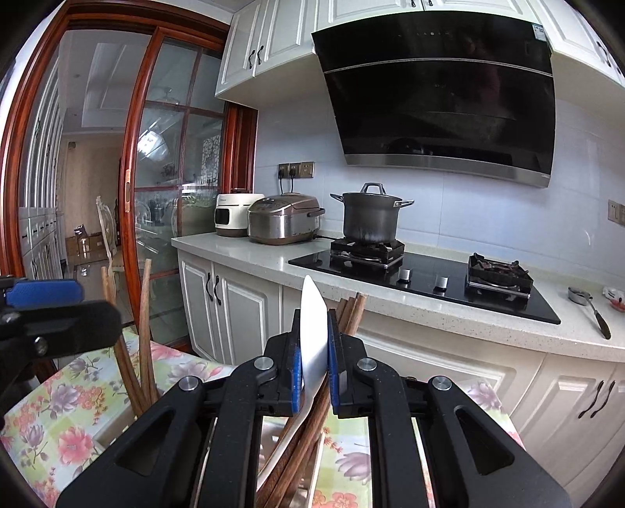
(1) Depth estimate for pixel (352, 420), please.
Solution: about 28.9 cm
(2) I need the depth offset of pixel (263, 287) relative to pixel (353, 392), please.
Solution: about 69.2 cm
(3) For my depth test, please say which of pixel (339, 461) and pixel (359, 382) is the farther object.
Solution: pixel (339, 461)
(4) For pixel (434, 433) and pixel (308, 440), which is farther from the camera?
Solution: pixel (308, 440)
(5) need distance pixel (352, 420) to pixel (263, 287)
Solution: about 54.2 cm
